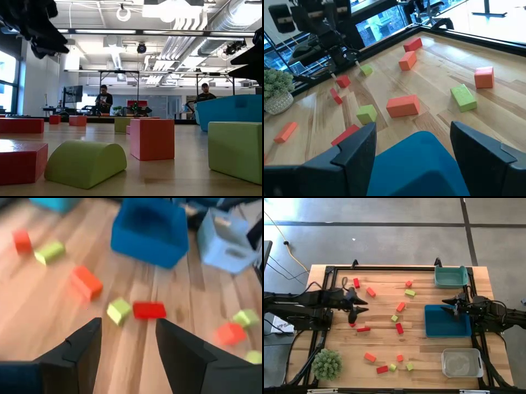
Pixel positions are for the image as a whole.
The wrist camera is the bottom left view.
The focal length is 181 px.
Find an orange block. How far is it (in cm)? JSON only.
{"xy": [86, 282], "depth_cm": 32.2}
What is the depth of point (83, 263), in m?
0.392
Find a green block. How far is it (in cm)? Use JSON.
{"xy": [118, 311], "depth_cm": 29.9}
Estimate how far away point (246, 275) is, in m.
0.517
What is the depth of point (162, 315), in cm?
33.9
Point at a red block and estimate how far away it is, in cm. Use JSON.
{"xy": [148, 310], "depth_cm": 33.9}
